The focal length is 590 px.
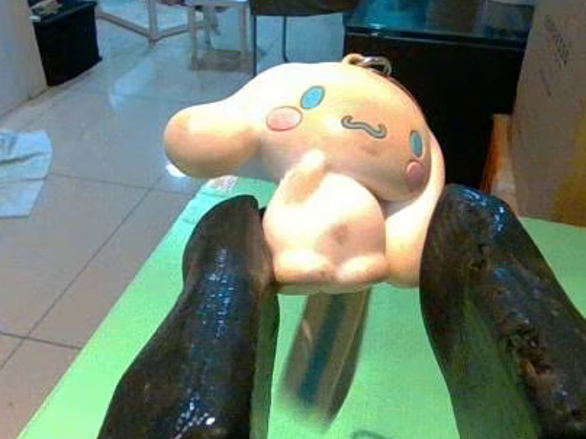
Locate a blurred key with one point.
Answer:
[322, 355]

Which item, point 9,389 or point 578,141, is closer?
point 578,141

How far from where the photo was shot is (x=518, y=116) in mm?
742

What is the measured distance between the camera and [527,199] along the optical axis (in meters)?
0.616

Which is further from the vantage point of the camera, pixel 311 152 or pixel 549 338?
pixel 311 152

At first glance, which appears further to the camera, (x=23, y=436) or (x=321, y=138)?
(x=23, y=436)

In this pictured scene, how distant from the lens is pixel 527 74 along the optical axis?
2.350 feet

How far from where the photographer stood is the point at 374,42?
84.6 cm

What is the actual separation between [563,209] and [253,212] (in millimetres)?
464

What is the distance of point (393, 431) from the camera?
0.294 m

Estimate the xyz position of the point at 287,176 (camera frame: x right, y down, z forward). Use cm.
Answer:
(-0.1, -0.7, 10.0)

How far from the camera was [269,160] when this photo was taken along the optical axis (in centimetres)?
10.4

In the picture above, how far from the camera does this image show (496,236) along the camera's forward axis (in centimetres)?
8.0

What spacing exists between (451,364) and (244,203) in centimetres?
4.0

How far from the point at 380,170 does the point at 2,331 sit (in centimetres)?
112.4

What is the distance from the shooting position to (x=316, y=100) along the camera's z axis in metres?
0.102

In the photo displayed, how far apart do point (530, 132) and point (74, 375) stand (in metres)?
0.541

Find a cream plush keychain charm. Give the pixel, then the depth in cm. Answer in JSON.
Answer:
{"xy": [322, 162], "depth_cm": 9.8}

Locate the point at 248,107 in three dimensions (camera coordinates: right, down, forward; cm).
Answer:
(-0.8, -2.0, 10.7)
